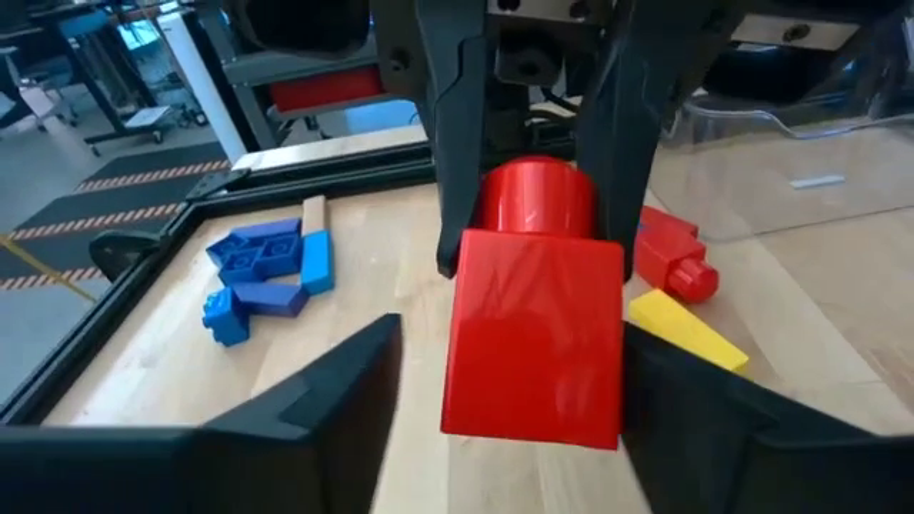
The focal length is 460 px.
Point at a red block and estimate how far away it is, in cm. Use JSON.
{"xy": [671, 266], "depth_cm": 30.0}
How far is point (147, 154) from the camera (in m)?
3.140
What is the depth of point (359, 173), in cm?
52.0
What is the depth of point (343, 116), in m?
2.312
